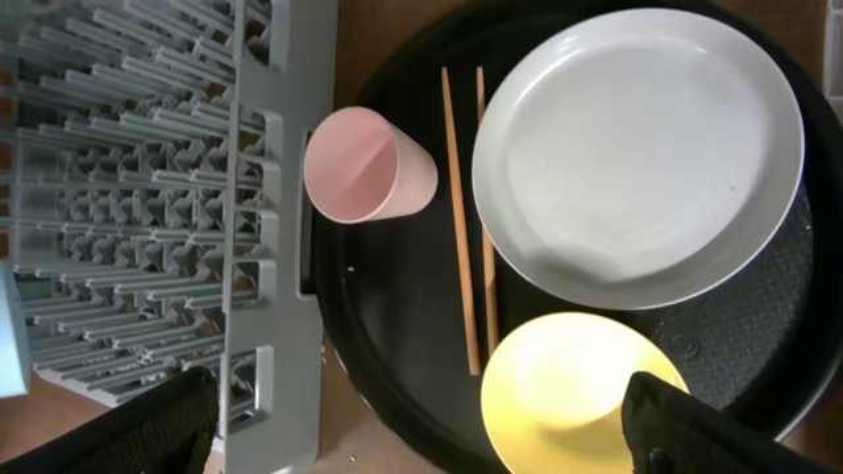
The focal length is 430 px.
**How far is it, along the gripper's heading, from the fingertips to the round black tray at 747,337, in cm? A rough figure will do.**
about 13 centimetres

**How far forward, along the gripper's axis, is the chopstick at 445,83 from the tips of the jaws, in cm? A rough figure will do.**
about 29 centimetres

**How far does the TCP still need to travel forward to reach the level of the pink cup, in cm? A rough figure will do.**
about 23 centimetres

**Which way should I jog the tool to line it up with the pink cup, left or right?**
left

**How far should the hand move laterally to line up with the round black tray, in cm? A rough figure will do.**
19 centimetres right

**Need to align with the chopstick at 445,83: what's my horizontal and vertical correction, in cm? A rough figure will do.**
2 centimetres right, 4 centimetres up

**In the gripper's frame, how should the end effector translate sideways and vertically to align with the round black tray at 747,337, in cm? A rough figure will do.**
19 centimetres right, 9 centimetres down

